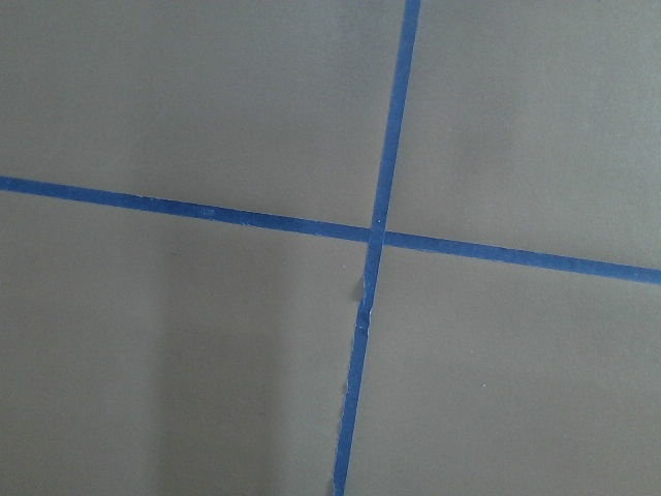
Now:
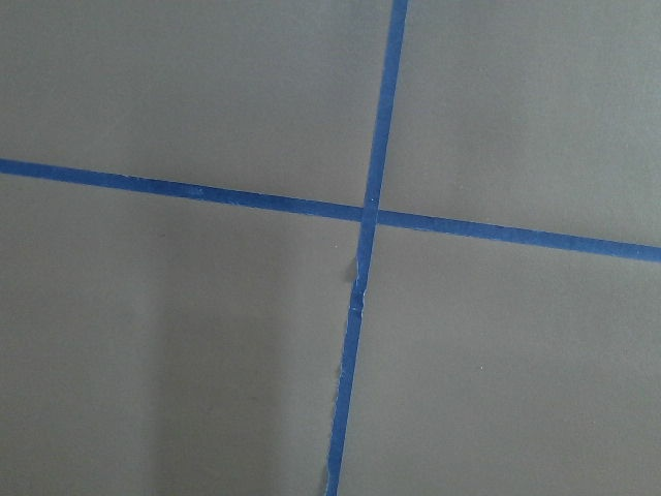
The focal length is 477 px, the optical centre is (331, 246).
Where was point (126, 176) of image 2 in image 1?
[140, 196]
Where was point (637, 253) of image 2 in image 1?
[636, 275]
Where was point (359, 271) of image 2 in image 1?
[366, 290]
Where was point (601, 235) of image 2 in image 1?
[601, 257]
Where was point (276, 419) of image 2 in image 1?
[283, 433]
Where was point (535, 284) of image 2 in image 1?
[537, 305]
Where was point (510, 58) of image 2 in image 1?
[514, 86]
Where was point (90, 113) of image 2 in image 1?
[106, 135]
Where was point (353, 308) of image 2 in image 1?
[360, 326]
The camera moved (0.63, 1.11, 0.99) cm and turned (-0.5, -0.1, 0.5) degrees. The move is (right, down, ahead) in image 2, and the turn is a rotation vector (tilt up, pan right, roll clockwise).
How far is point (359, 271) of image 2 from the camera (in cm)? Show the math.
Match in image 1: (366, 290)
Lens distortion: small
Corrected for the turn = (366, 290) rotated by (0.5, 0.1, -0.5) degrees = (367, 286)
Shift in y = 286 - 271 = 15 px
Pixels from centre = 286 - 246 = 40 px
Depth = (focal length * move down - pixels from centre * move ahead) / shift = (477 * 1.11 - 40 * 0.99) / 15 = (529.47 - 39.6) / 15 = 489.87 / 15 = 32.7 cm
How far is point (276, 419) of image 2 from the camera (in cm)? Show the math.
Match in image 1: (283, 433)
Lens distortion: small
Corrected for the turn = (283, 433) rotated by (0.5, 0.1, -0.5) degrees = (286, 429)
Shift in x = 286 - 276 = 10 px
Pixels from centre = 286 - 331 = -45 px
Depth = (focal length * move right - pixels from centre * move ahead) / shift = (477 * 0.63 - (-45) * 0.99) / 10 = (300.51 - (-44.55)) / 10 = 345.06 / 10 = 34.5 cm
